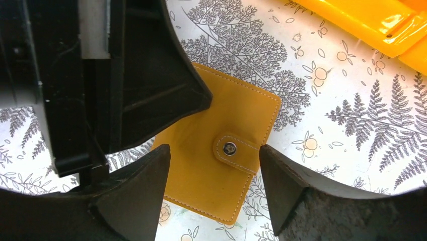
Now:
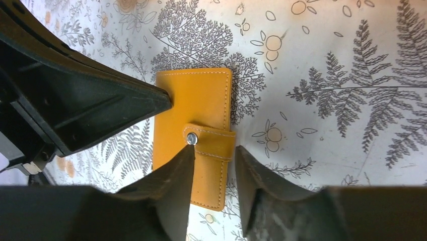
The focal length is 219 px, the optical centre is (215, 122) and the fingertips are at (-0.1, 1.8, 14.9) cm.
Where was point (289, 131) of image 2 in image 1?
[323, 142]
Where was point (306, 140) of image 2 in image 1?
[335, 151]
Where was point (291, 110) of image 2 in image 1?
[326, 126]
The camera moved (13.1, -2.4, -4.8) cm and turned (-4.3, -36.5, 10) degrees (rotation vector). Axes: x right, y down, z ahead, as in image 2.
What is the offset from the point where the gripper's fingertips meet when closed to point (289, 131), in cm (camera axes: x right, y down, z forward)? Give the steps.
In image 1: (323, 142)
Lens distortion: small
Corrected for the turn = (323, 142) rotated by (4.3, 36.5, -10) degrees = (642, 78)
Shift in x = 642 - 289 = 353 px
Pixels from centre = 642 - 215 = 427 px
Depth = (focal length * move right - pixels from centre * move ahead) / shift = (219 * 13.1 - 427 * (-4.8)) / 353 = (2868.9 - (-2049.6)) / 353 = 4918.5 / 353 = 13.9 cm
Right of the camera = (x - centre x) * depth / focal length = (289 - 215) * 13.9 / 219 = 4.7 cm
Down from the camera = (y - centre y) * depth / focal length = (131 - 122) * 13.9 / 219 = 0.6 cm
Offset = (right, down, depth) - fingertips = (4.7, 0.6, 13.9) - (-0.1, 1.8, 14.9) = (4.8, -1.2, -1.0) cm
If I closed now, would that point be between the fingertips? maybe
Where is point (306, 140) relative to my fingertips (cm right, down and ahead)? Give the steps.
In image 1: (335, 151)
Lens distortion: small
Corrected for the turn = (335, 151) rotated by (4.3, 36.5, -10) degrees = (694, 90)
Shift in x = 694 - 306 = 388 px
Pixels from centre = 694 - 215 = 479 px
Depth = (focal length * move right - pixels from centre * move ahead) / shift = (219 * 13.1 - 479 * (-4.8)) / 388 = (2868.9 - (-2299.2)) / 388 = 5168.1 / 388 = 13.3 cm
Right of the camera = (x - centre x) * depth / focal length = (306 - 215) * 13.3 / 219 = 5.5 cm
Down from the camera = (y - centre y) * depth / focal length = (140 - 122) * 13.3 / 219 = 1.1 cm
Offset = (right, down, depth) - fingertips = (5.5, 1.1, 13.3) - (-0.1, 1.8, 14.9) = (5.6, -0.7, -1.6) cm
If I closed now, would that point be between the fingertips? no
